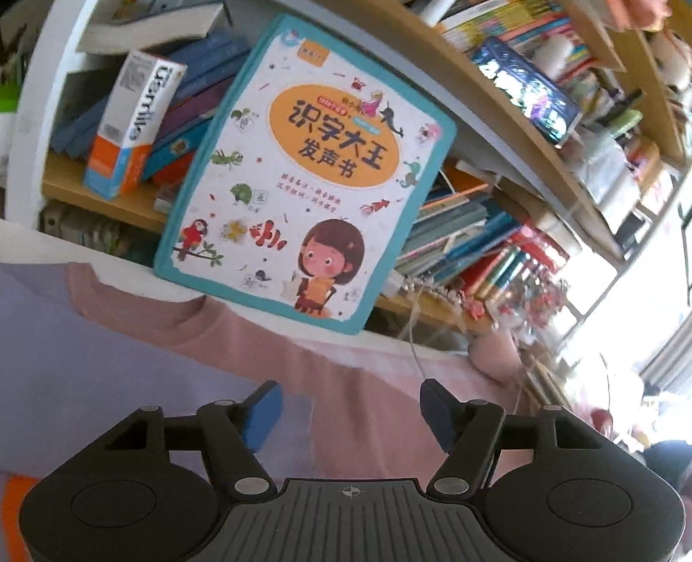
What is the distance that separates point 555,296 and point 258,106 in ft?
2.026

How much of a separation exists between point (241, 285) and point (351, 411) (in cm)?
15.9

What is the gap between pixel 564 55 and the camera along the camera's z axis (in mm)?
305

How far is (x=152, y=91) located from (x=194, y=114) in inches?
2.79

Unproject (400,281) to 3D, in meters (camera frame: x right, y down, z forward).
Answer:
(0.072, 0.000, 0.447)

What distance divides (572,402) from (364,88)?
0.523 m

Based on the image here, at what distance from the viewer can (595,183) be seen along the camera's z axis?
0.378m

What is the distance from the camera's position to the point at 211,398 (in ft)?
0.684

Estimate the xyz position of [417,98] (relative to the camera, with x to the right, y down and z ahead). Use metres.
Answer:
(0.076, -0.201, 0.330)

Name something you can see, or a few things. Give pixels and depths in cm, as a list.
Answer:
- collar (138, 303): 24.5 cm
- bookshelf (511, 103): 30.9 cm
- sweater (352, 377): 31.6 cm

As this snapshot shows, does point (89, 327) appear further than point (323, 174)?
No

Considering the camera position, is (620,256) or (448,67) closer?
(448,67)

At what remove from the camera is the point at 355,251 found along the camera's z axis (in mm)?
365

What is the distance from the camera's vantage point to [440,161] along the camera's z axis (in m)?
0.369

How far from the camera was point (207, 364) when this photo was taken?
0.777ft

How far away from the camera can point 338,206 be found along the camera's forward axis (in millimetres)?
341

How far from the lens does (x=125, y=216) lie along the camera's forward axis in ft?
0.923

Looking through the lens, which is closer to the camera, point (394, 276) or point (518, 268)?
point (394, 276)
